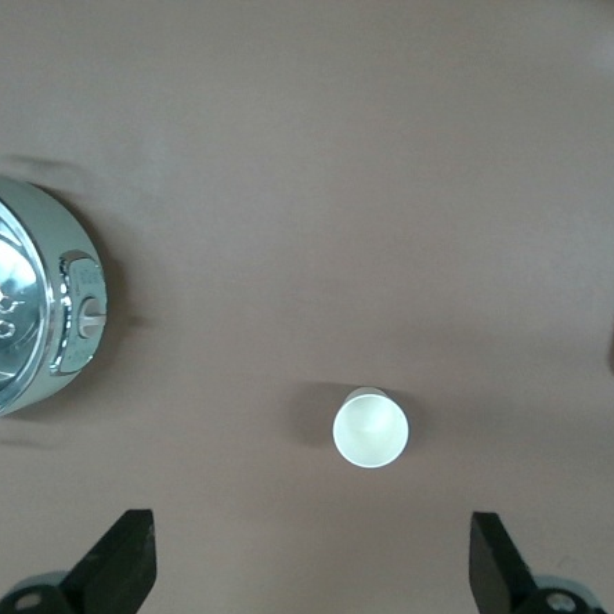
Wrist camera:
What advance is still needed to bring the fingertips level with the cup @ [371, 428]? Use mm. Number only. 393
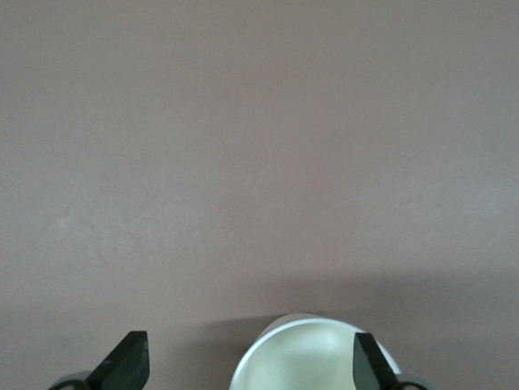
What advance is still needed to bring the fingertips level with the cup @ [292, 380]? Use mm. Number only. 55
